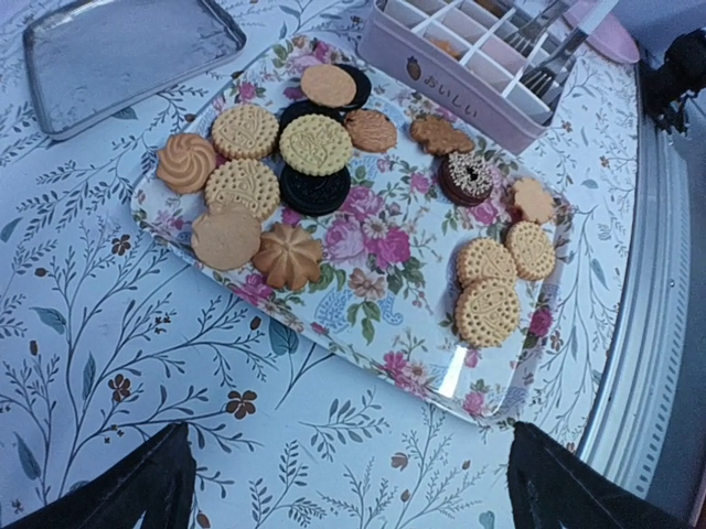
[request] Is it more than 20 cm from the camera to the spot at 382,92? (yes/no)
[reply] Yes.
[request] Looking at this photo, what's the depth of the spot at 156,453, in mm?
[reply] Roughly 73 mm.
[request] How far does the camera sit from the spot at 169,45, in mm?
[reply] Roughly 264 mm.
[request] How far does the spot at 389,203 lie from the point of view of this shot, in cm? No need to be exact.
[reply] Roughly 26 cm.
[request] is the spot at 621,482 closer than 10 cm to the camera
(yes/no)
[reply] No.
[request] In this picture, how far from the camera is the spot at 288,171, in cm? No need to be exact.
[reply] Roughly 24 cm.
